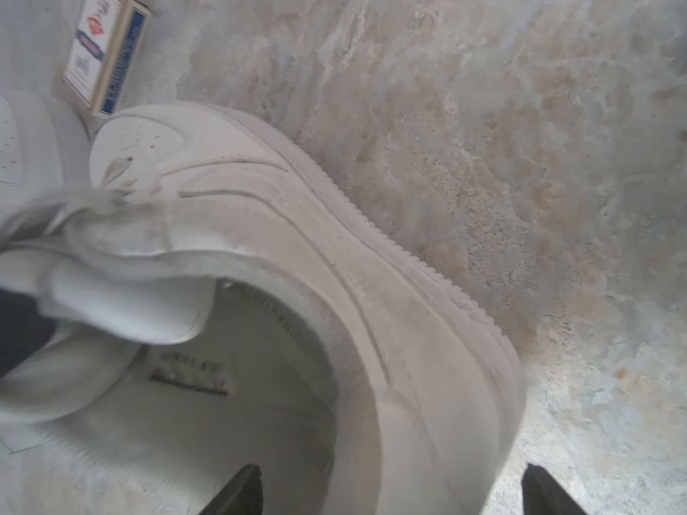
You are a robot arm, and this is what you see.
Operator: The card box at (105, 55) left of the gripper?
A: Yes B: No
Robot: A
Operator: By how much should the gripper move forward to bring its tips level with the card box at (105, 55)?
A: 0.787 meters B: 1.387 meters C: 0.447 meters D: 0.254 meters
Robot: D
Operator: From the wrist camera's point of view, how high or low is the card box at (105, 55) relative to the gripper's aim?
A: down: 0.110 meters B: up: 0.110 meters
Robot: B
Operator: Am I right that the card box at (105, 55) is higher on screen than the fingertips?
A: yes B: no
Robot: A
